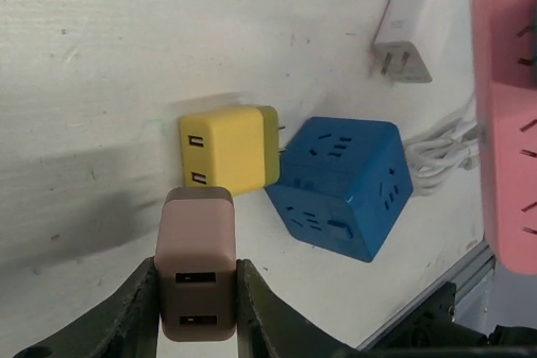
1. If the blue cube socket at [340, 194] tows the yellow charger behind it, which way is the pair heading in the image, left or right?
right
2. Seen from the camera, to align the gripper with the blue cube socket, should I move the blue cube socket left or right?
left
